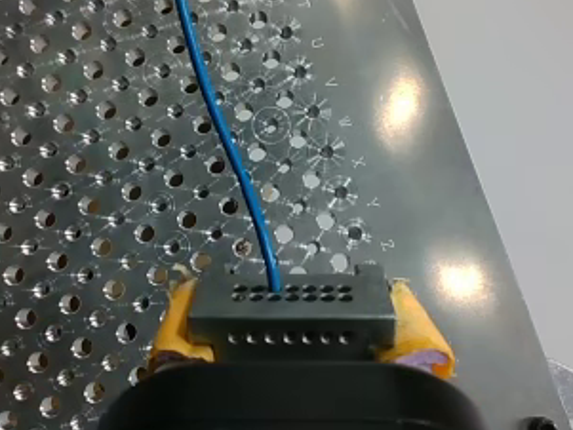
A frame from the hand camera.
### Who's farther from the camera here, point (128, 219) or the connector at (292, 312)?
Point (128, 219).

### Straight-line distance, the connector at (292, 312) to point (288, 65), in metres? No need to be exact.
0.18 metres.

### In this photo, does point (79, 158) lie less than 0.4 metres from the point the shot was taken from? (Y/N)
Y.

